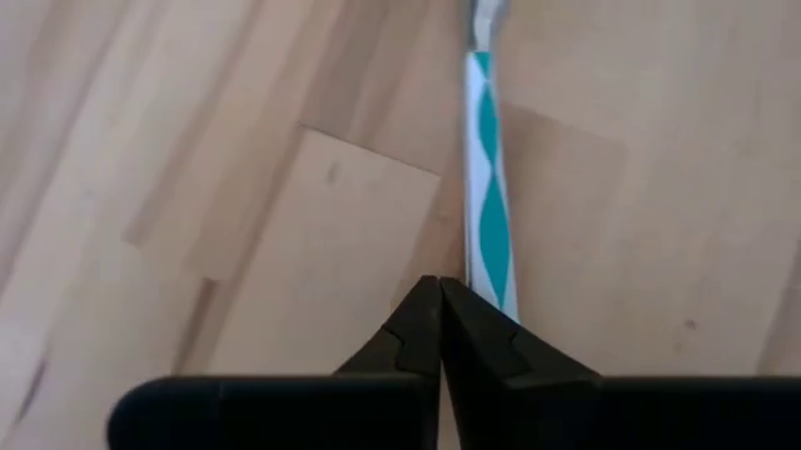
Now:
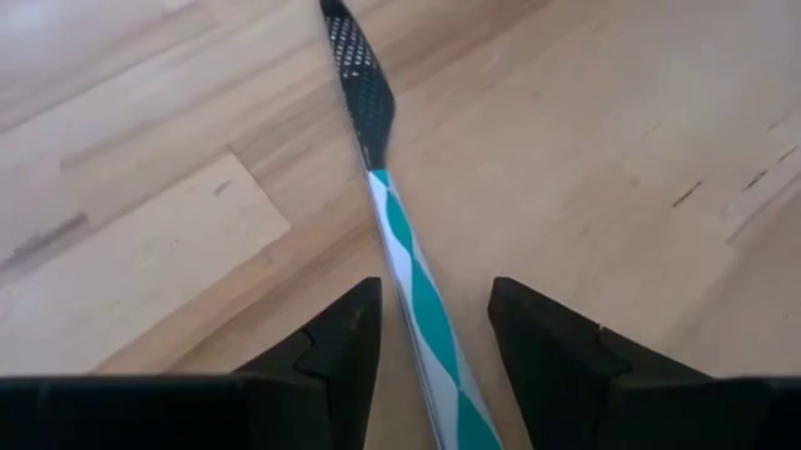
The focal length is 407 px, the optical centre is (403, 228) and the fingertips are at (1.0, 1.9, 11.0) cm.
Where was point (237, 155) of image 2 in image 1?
[318, 130]
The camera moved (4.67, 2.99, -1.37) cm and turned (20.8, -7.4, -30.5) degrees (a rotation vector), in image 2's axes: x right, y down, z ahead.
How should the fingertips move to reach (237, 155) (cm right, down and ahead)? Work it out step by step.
Match in image 1: (318, 130)
Lens distortion: small
Corrected for the turn = (318, 130) rotated by (-20.8, 7.4, 30.5) degrees = (392, 259)
Disparity in x = 392 - 237 = 155 px
Pixels from centre = 392 - 403 = -11 px
Depth = (focal length · move right - pixels from centre · move ahead) / disparity = (407 · 4.67 - (-11) · (-1.37)) / 155 = (1900.69 - 15.07) / 155 = 1885.62 / 155 = 12.2 cm
Right of the camera = (x - centre x) · depth / focal length = (237 - 403) · 12.2 / 407 = -5.0 cm
Down from the camera = (y - centre y) · depth / focal length = (155 - 228) · 12.2 / 407 = -2.2 cm
From the fingertips = (right, down, depth) - fingertips = (-5.0, -2.2, 12.2) - (1.0, 1.9, 11.0) = (-6.0, -4.1, 1.2) cm
Between the fingers? no
